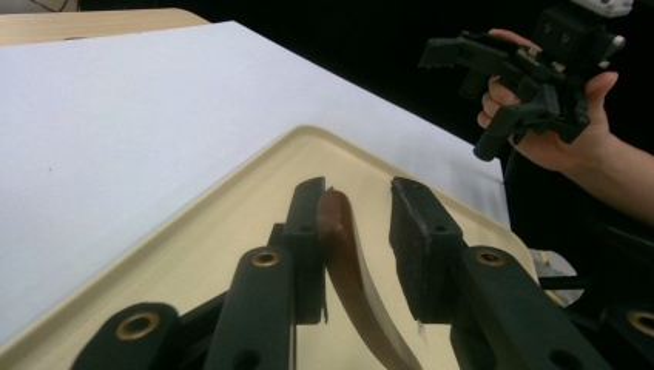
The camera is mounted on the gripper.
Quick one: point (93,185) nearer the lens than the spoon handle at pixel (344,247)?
Nope

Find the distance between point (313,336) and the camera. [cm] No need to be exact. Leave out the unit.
19

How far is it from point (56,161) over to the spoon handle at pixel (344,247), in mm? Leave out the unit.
232

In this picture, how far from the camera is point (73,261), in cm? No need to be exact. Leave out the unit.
18

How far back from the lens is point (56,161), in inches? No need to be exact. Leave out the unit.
9

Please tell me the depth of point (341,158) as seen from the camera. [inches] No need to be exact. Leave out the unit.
14

